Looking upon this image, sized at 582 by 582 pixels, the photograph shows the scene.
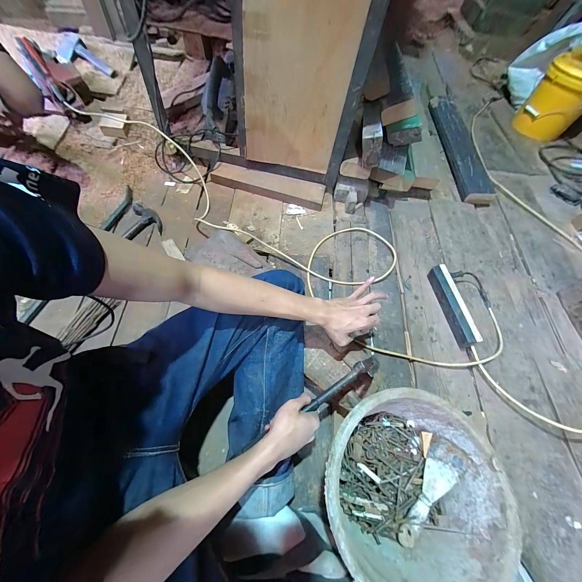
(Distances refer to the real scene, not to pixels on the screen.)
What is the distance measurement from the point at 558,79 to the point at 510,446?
4.843ft

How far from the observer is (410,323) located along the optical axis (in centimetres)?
73.5

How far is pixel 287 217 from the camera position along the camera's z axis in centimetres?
87.2

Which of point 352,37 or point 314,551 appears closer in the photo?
point 314,551

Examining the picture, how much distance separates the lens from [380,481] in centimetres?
47.8

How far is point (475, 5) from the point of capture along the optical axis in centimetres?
155.9

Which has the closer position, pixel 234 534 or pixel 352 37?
pixel 234 534

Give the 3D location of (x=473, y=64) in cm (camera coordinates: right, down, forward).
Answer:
(121.4, -150.7, 168.4)

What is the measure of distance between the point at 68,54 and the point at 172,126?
0.663m

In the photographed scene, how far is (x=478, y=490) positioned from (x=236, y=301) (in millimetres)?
512

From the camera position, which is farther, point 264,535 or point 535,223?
point 535,223

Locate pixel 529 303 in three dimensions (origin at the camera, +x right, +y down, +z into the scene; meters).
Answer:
(0.755, 0.038, 0.800)

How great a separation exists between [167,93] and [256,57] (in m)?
0.500

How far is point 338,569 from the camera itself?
1.361 ft

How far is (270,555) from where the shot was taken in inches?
16.26

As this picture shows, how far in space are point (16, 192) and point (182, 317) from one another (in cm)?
32.9

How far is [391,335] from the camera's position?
0.707 meters

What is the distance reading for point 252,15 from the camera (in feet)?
1.890

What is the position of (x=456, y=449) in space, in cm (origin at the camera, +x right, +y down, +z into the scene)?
(29.6, 28.3, 45.2)

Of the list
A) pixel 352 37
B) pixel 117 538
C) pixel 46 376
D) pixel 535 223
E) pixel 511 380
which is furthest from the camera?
pixel 535 223

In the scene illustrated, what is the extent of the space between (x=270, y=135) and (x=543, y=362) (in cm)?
103.3

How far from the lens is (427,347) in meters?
0.698

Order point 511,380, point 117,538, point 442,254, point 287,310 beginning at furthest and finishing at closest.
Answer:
point 442,254 > point 511,380 > point 287,310 > point 117,538
